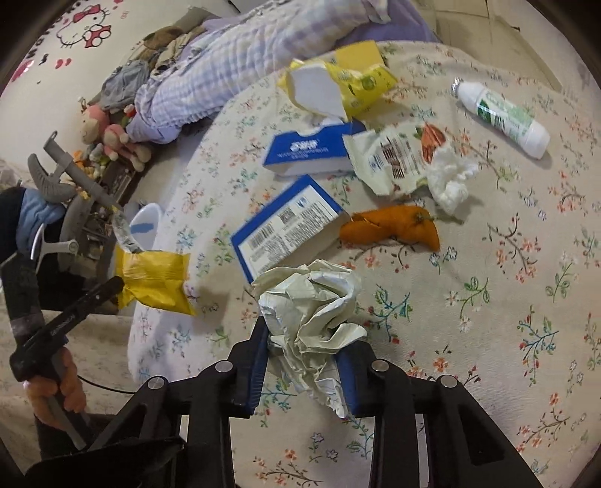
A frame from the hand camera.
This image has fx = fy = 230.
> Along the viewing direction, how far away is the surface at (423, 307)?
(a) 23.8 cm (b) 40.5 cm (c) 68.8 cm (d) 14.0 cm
d
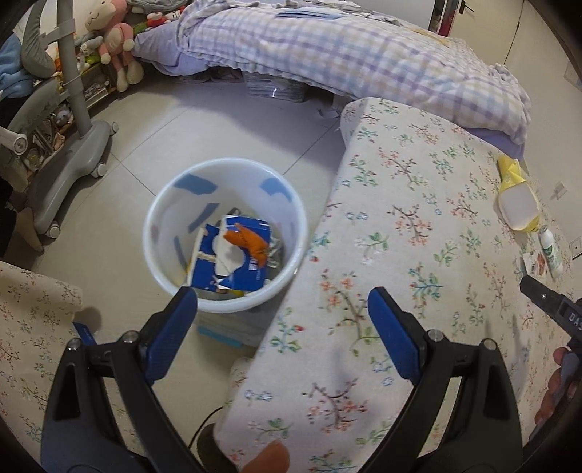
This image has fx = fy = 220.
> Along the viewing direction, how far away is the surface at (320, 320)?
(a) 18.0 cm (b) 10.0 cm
a
